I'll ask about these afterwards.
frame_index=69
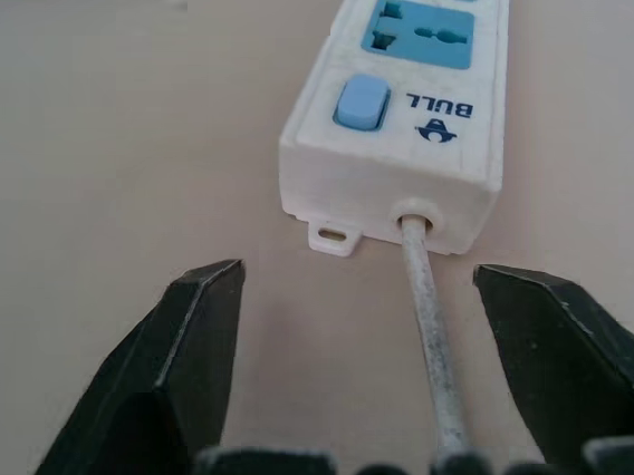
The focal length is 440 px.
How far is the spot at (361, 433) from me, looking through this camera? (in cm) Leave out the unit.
11.1
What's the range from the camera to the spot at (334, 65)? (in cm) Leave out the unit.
13.8
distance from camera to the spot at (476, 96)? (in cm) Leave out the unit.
14.2
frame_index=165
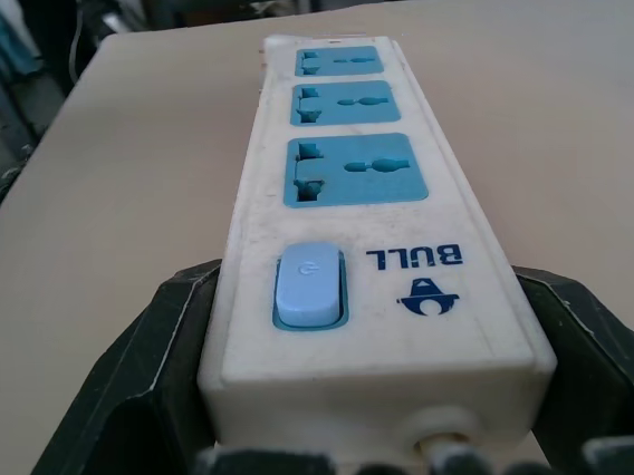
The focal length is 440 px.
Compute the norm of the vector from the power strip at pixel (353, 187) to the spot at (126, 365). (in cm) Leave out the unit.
6.1
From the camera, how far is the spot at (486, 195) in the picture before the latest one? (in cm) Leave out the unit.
12.3
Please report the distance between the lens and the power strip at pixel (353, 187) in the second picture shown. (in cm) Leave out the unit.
10.2
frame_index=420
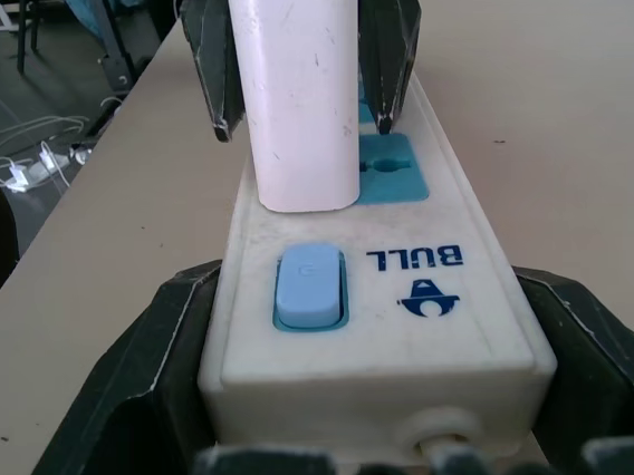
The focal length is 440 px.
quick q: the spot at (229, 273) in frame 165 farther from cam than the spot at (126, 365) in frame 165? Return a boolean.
true
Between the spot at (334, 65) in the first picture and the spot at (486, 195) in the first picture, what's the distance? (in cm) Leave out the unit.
6.2
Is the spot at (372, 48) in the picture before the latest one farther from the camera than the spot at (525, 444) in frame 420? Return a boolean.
true
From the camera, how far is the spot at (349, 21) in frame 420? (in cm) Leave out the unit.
8.0
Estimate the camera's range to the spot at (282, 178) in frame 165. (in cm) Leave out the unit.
10.8
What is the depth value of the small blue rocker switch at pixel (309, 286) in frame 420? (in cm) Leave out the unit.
7.4
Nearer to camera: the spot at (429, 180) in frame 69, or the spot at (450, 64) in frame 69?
spot at (429, 180) in frame 69
